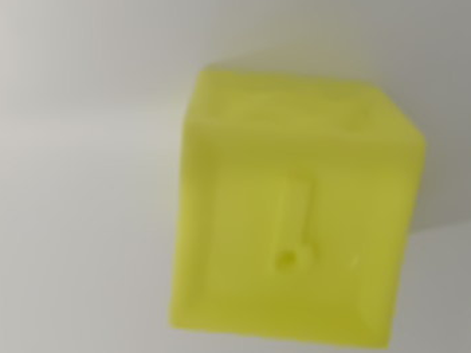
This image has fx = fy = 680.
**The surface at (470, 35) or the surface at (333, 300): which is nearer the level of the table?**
The surface at (470, 35)

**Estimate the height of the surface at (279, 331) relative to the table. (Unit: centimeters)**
5.4 cm

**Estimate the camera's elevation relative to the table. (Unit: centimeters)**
19.6 cm

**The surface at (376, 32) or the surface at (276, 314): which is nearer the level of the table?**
The surface at (376, 32)

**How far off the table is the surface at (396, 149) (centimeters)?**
5.4 cm

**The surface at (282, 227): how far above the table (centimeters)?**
5.2 cm

